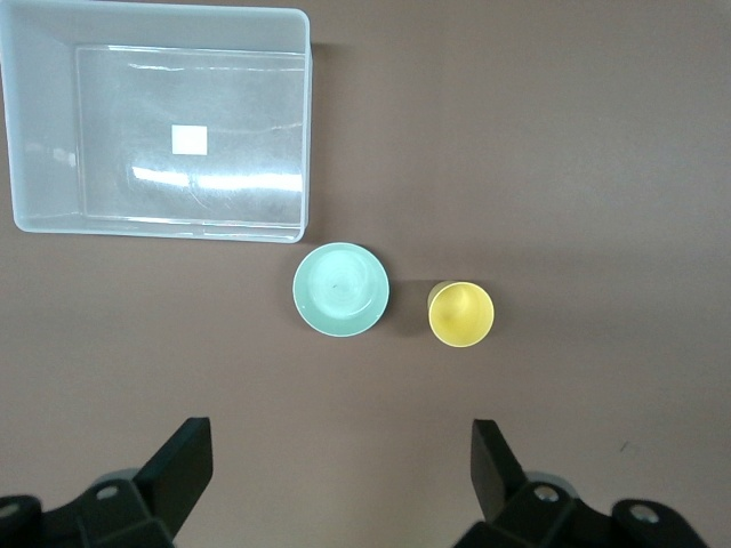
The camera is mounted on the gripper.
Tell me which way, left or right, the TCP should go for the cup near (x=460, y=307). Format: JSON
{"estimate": "right"}
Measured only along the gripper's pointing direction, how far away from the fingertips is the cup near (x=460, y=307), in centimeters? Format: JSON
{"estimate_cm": 42.2}
